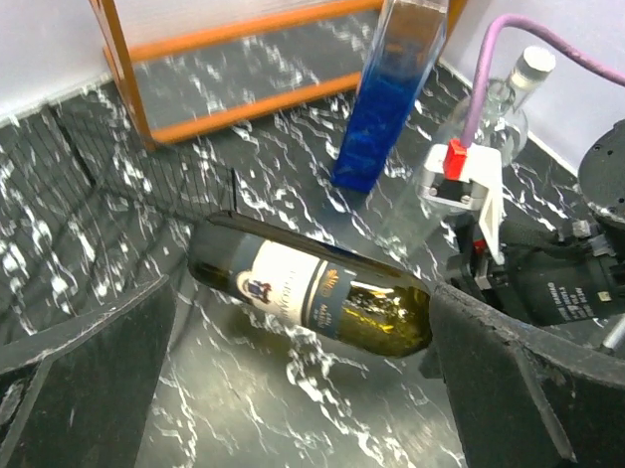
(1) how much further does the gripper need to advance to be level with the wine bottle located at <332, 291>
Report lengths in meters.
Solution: 0.10 m
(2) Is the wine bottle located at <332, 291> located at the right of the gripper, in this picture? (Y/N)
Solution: Y
